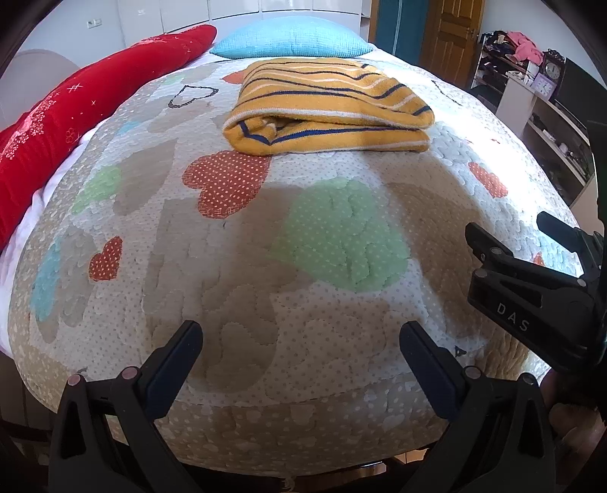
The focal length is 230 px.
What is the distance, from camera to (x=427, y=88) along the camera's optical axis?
357 mm

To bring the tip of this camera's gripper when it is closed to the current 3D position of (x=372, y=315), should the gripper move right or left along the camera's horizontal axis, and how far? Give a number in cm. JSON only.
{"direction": "right", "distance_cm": 4.2}

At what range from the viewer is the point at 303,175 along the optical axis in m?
0.187

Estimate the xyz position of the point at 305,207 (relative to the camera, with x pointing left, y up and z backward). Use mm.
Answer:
(-4, 33, -166)

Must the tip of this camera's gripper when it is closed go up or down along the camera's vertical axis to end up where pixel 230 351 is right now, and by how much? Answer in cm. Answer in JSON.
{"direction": "down", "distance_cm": 1.9}

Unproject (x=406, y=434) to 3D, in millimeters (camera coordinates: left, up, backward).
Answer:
(-62, -106, -94)

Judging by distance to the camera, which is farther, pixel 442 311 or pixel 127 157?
pixel 127 157

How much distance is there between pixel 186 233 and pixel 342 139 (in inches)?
6.13

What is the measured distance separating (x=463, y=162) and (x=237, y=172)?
0.253 meters

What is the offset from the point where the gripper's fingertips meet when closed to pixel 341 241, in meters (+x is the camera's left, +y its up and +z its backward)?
(-0.027, 0.042, -0.021)

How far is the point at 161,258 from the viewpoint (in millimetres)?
145

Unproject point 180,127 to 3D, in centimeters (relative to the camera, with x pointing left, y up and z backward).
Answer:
(16.8, 17.6, -26.1)

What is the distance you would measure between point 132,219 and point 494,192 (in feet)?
1.217

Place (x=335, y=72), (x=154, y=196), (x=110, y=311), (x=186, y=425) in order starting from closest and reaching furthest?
(x=186, y=425), (x=110, y=311), (x=154, y=196), (x=335, y=72)

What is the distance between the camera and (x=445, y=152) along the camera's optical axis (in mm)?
222

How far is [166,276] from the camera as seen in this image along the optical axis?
0.137 metres

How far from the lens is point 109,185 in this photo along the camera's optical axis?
0.200 meters

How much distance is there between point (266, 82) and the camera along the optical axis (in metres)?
0.183

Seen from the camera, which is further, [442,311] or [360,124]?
[360,124]

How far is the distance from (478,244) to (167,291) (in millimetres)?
212

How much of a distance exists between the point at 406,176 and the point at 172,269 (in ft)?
0.678

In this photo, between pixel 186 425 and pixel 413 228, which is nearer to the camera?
pixel 186 425

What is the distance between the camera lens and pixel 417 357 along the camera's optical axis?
8.8 centimetres

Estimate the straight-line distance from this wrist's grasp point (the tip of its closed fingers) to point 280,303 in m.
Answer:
0.013

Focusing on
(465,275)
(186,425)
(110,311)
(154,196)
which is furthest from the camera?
(154,196)

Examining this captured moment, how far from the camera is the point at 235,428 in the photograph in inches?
3.83

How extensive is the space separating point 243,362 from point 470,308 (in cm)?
15.3
